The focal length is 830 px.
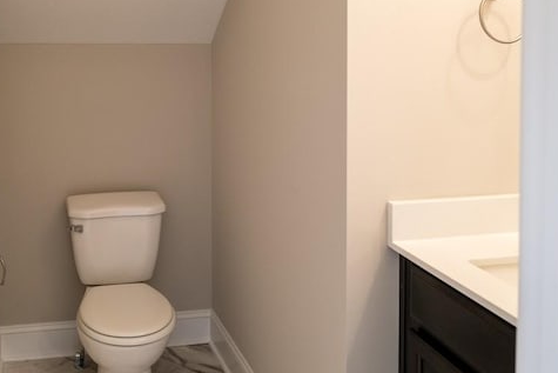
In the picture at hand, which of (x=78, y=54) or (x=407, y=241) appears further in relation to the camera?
(x=78, y=54)

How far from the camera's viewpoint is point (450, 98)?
6.88 feet

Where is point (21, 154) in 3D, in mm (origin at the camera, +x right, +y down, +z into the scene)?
(-1068, -132, 3413)

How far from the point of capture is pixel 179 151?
360cm

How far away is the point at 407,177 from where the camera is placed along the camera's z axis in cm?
208

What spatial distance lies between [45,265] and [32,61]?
33.9 inches

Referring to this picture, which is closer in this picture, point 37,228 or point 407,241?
point 407,241

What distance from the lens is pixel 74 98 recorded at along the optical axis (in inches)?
136

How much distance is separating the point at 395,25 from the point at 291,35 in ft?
1.53

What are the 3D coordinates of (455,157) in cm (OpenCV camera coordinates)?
(45, -7, 211)

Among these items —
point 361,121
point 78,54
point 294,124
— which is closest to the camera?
point 361,121

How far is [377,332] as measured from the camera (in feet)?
6.83

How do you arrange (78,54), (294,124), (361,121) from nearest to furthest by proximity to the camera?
(361,121) < (294,124) < (78,54)

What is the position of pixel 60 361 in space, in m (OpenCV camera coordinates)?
(-0.94, 0.75, 3.54)

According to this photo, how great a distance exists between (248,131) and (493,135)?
105 centimetres

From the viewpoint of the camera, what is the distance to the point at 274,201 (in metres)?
2.64

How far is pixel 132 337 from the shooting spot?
273 cm

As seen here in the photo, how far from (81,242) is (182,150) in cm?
63

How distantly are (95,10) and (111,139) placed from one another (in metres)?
0.56

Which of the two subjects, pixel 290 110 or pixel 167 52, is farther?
pixel 167 52

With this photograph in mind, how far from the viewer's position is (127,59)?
3.49 metres

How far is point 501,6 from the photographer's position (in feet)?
6.99

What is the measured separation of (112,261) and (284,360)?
1017mm
